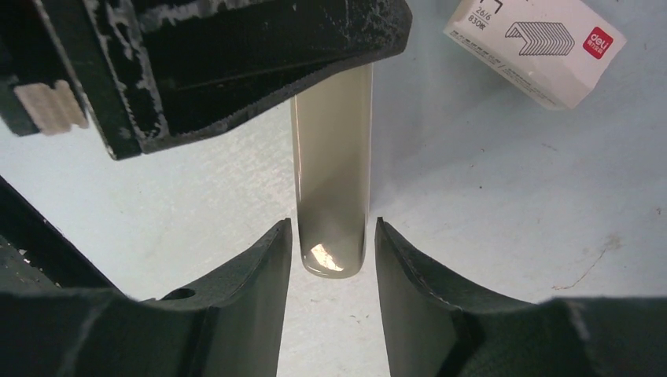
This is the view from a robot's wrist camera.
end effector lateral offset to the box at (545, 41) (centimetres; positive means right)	+7
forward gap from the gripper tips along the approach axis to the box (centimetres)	3
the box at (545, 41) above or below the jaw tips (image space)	above
